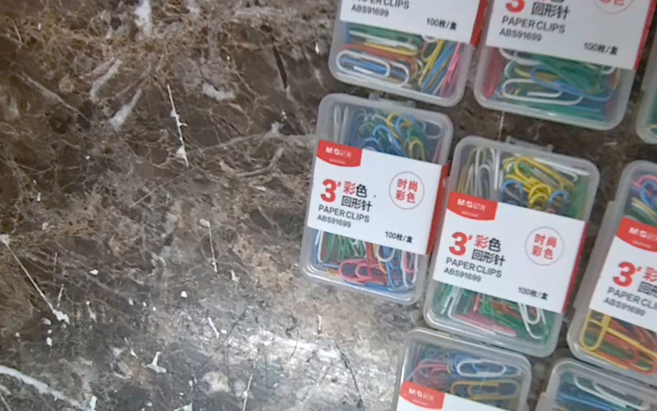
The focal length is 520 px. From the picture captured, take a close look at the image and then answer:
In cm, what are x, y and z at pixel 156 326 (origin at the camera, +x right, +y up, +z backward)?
(-8.5, -5.7, -27.0)

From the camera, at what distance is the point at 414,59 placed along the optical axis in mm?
187

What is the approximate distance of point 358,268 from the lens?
205 millimetres

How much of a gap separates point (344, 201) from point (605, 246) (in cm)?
9.5

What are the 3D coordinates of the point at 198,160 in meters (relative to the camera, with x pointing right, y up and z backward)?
(-0.058, 0.019, -0.248)

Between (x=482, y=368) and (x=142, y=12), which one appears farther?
(x=142, y=12)

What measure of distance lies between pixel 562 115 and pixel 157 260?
0.194m

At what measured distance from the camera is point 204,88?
0.242m

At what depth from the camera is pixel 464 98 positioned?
7.81 inches

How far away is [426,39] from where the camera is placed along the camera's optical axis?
18.3cm

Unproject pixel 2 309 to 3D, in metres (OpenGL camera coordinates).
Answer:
(-0.176, -0.054, -0.302)

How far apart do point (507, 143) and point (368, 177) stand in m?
0.052

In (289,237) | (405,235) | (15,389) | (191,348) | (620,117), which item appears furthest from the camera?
(15,389)

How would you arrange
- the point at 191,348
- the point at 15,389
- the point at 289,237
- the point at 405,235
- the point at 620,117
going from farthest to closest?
the point at 15,389, the point at 191,348, the point at 289,237, the point at 405,235, the point at 620,117

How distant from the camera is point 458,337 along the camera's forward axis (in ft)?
0.664

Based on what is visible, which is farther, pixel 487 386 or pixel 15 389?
pixel 15 389

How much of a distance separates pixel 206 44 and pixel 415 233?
0.122 metres

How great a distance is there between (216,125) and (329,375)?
119 mm

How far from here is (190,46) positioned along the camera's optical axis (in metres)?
0.241

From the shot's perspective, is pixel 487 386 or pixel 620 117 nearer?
pixel 620 117

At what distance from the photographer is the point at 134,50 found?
25.1 centimetres

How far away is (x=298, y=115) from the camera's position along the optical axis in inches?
9.00

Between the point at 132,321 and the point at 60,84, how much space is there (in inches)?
4.43
